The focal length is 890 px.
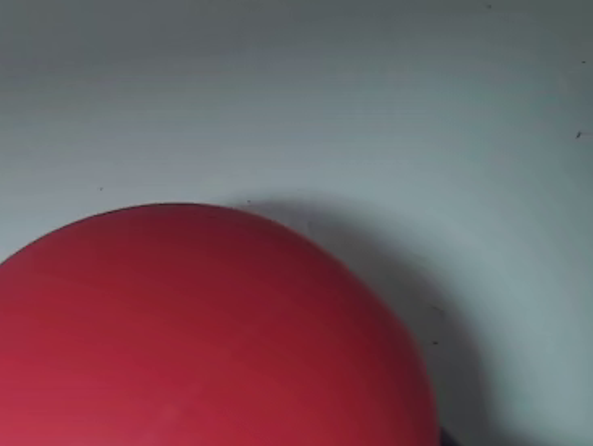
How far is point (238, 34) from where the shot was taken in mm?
157

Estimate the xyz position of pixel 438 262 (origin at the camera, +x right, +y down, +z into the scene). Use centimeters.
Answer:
(2.3, 0.6, 14.4)

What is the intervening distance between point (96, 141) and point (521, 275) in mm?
75

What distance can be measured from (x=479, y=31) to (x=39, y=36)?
8.2 centimetres

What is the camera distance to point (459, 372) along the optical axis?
137 mm

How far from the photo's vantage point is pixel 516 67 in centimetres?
15.7

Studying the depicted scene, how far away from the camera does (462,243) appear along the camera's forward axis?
0.475 feet

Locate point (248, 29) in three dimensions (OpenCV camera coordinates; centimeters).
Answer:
(-0.9, -3.5, 15.7)

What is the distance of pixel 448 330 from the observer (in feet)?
0.459

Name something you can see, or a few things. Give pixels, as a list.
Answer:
- red ball (172, 424)

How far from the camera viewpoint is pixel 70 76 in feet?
0.503

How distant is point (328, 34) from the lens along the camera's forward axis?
157 mm

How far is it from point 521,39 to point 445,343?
60 millimetres

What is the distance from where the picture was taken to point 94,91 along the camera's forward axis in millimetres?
152

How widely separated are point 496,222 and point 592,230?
0.018 m
